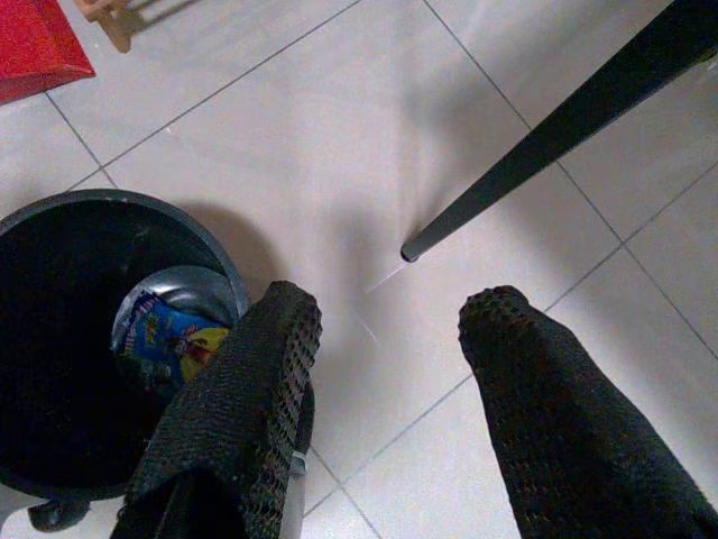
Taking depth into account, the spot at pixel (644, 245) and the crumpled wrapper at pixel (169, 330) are 695 millimetres apart.
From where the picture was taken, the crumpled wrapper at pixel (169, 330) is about 611 millimetres away.
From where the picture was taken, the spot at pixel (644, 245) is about 682 millimetres away.
